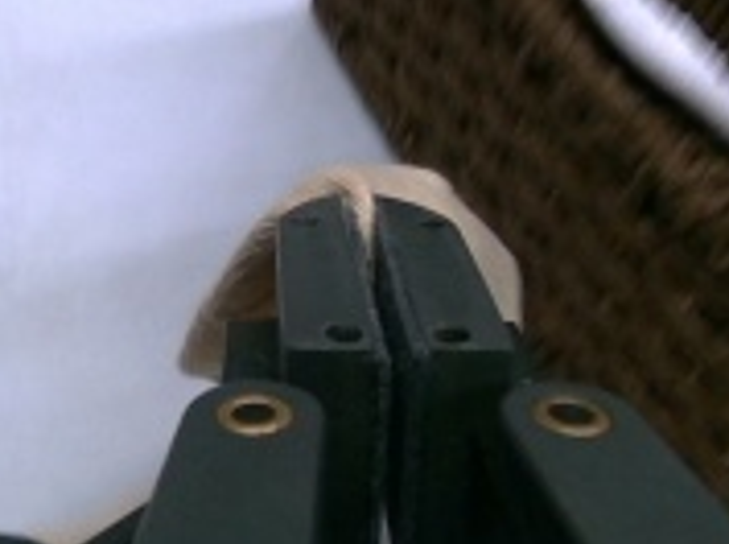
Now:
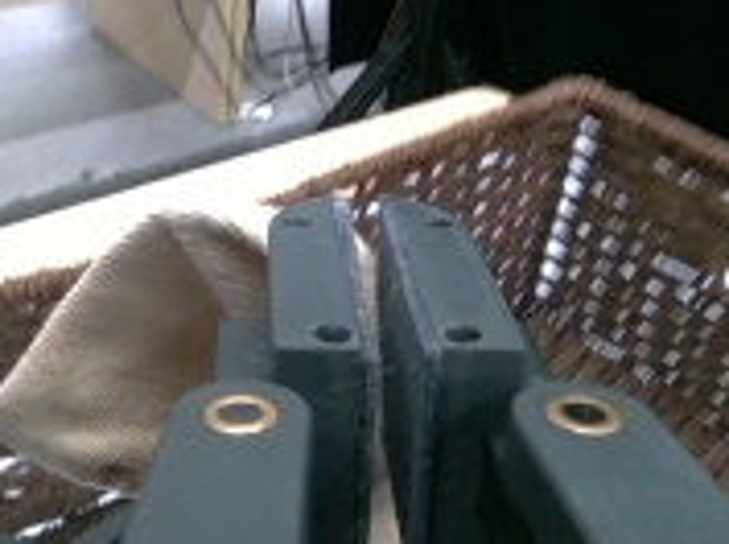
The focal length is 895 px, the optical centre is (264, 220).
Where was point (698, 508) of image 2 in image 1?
on the gripper
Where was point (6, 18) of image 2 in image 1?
out of view
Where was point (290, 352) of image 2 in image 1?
on the gripper
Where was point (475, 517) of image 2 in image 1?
on the gripper
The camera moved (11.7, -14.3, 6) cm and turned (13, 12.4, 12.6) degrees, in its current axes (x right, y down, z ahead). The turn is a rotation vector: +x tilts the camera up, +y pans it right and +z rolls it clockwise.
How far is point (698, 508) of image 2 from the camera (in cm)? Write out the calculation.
Match in image 1: it moves with the camera, so can't triangulate
Depth by eye ≈ 5.9 cm
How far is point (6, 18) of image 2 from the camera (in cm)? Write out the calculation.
Match in image 1: out of view, so can't triangulate
Depth by eye ≈ 221.2 cm
